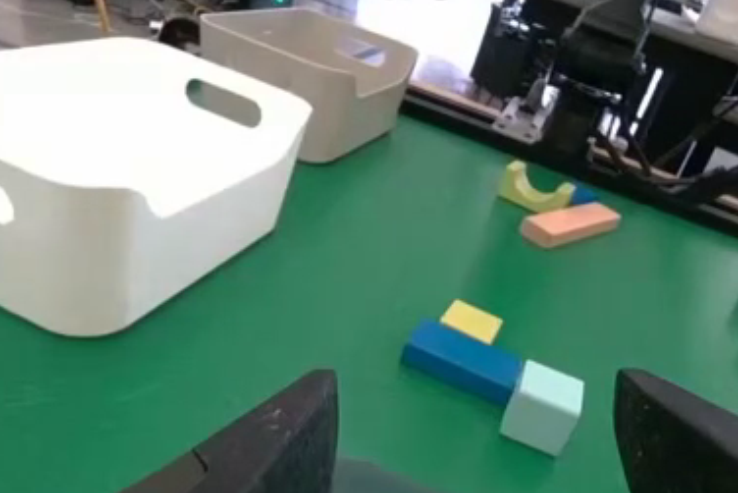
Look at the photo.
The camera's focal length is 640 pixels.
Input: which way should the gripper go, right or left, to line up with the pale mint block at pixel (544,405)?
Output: Right
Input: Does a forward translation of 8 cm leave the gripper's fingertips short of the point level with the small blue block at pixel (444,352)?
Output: Yes
